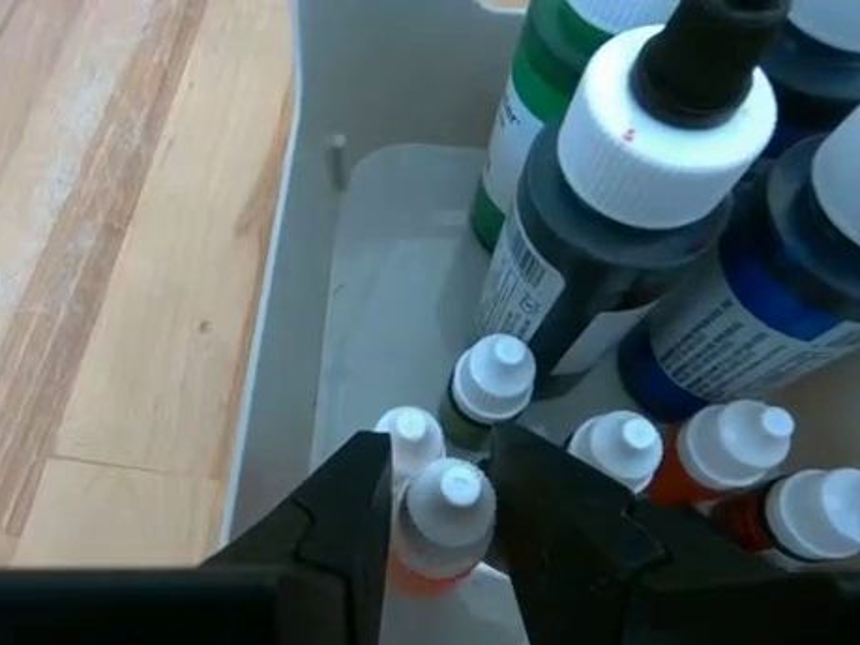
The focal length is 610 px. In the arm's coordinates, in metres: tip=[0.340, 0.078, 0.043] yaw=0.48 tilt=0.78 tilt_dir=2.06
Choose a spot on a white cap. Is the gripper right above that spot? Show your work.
White cap: at (652, 171)
Going straight down, the gripper lands at: (439, 450)
Error right in the image: about 0.028 m
Error up in the image: about 0.030 m
Image right, in the arm's axes = (cos(yaw), sin(yaw)) = (cos(0.48), sin(0.48)) = (0.887, 0.462)
Image up, in the arm's axes = (-sin(yaw), cos(yaw)) = (-0.462, 0.887)
Move = error right * image right + error up * image up = 0.028 * (0.887, 0.462) + 0.030 * (-0.462, 0.887) = (0.011, 0.040) m
Target = tip + move = (0.340, 0.078) + (0.011, 0.040) = (0.351, 0.118) m
Length of the move = sqrt(0.011^2 + 0.040^2) = 0.041 m
Lined up (within 0.02 m)? 0.041 >= 0.02, so no
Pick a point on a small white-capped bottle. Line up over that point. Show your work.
Small white-capped bottle: at (615, 441)
Going straight down, the gripper lands at: (439, 450)
Error right in the image: about 0.034 m
Error up in the image: about 0.002 m
Image right, in the arm's axes = (cos(yaw), sin(yaw)) = (cos(0.48), sin(0.48)) = (0.887, 0.462)
Image up, in the arm's axes = (-sin(yaw), cos(yaw)) = (-0.462, 0.887)
Move = error right * image right + error up * image up = 0.034 * (0.887, 0.462) + 0.002 * (-0.462, 0.887) = (0.029, 0.017) m
Target = tip + move = (0.340, 0.078) + (0.029, 0.017) = (0.369, 0.095) m
Length of the move = sqrt(0.029^2 + 0.017^2) = 0.034 m
Lined up before the move (within 0.02 m)? 0.034 >= 0.02, so no
